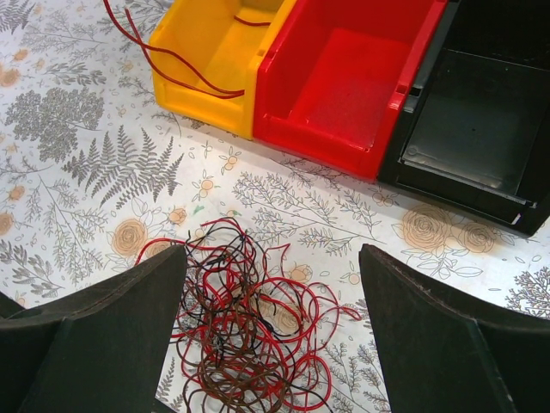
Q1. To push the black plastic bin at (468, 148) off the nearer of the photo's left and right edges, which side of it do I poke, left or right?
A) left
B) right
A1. A) left

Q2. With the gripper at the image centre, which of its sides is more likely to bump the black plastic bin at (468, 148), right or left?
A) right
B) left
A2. A) right

